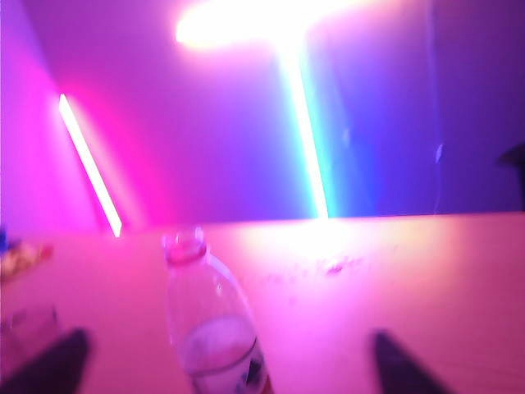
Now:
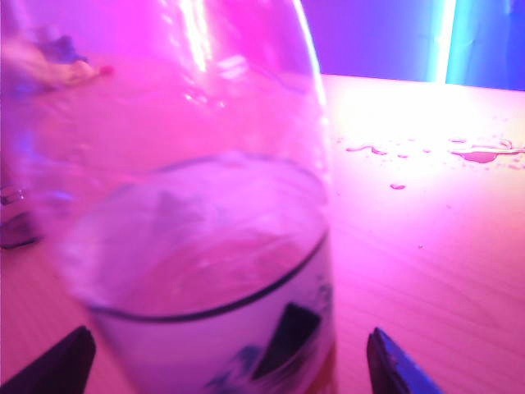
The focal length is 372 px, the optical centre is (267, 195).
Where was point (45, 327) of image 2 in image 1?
out of view
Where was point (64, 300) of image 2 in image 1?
out of view
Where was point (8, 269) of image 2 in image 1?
out of view
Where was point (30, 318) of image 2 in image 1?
out of view
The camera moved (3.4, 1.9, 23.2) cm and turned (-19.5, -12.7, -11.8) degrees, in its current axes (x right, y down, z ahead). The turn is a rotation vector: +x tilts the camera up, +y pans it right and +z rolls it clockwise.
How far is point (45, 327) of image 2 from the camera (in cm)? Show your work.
Same point in image 1: out of view, so can't triangulate
Estimated depth ≈ 24.0 cm
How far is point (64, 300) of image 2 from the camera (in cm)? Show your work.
Same point in image 1: out of view, so can't triangulate
Estimated depth ≈ 25.9 cm
